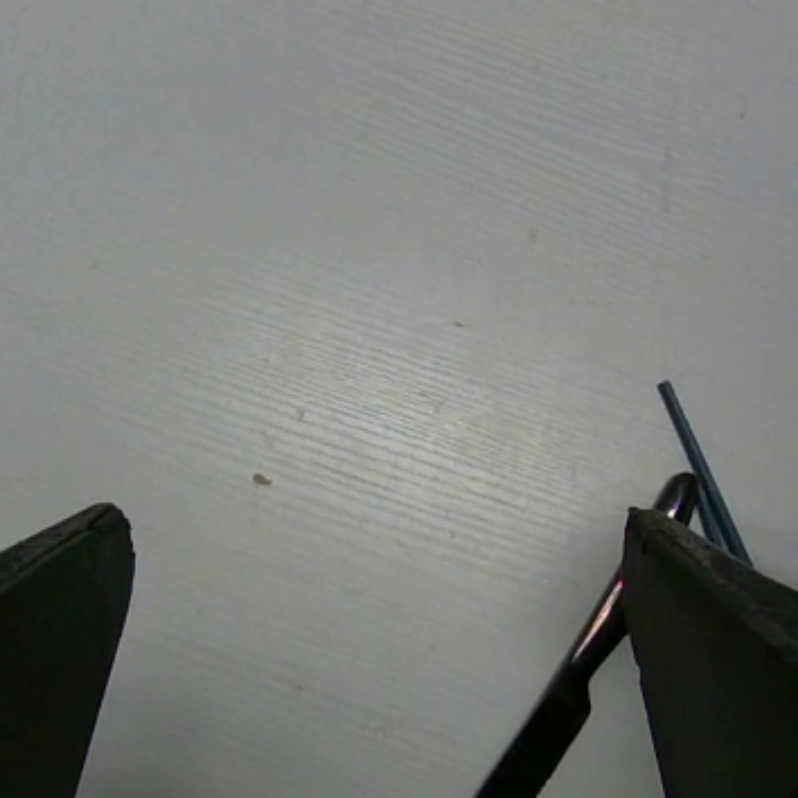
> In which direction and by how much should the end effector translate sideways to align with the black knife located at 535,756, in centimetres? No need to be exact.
right 6
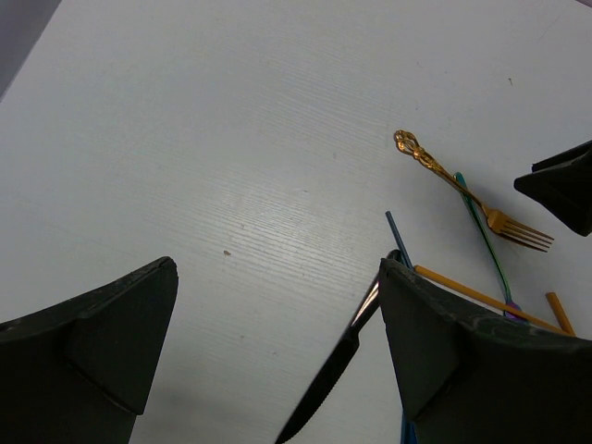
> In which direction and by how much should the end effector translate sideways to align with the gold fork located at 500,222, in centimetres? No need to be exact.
right 24
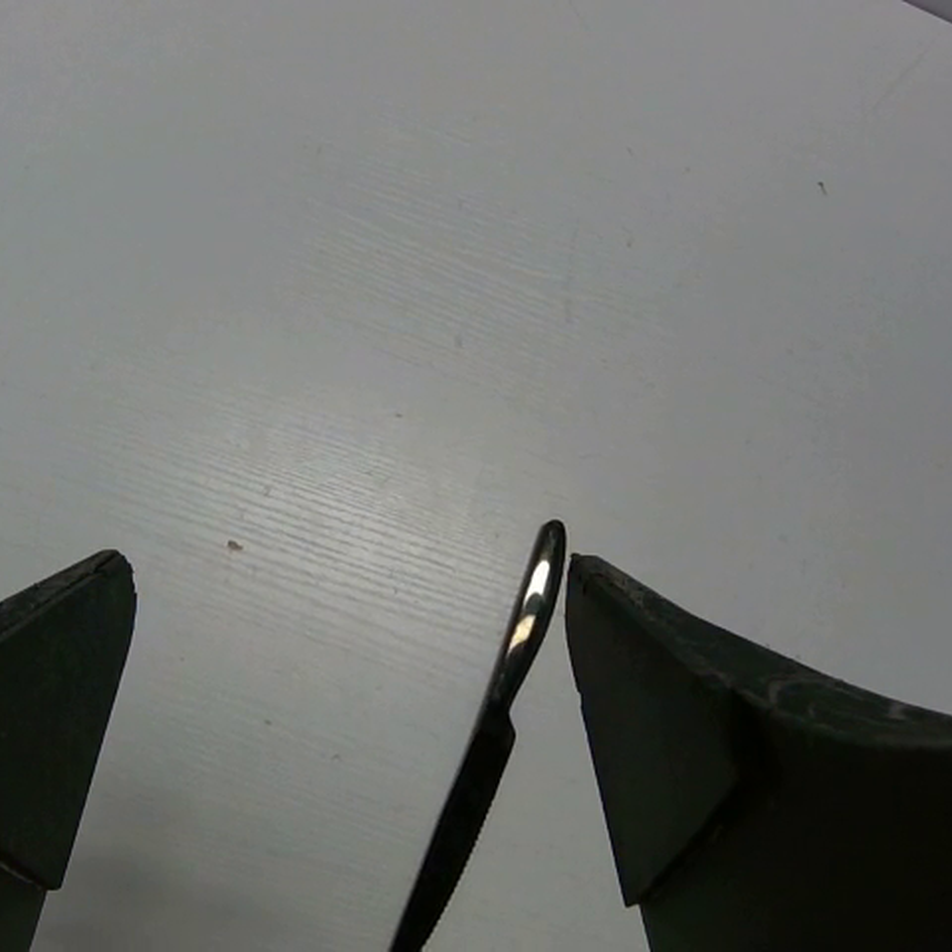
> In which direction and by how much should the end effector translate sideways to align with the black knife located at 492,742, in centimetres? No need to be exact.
right 6
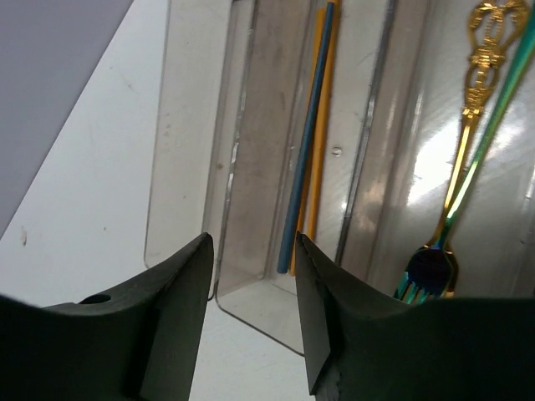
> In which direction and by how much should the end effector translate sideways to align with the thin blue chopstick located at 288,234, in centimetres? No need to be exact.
right 2
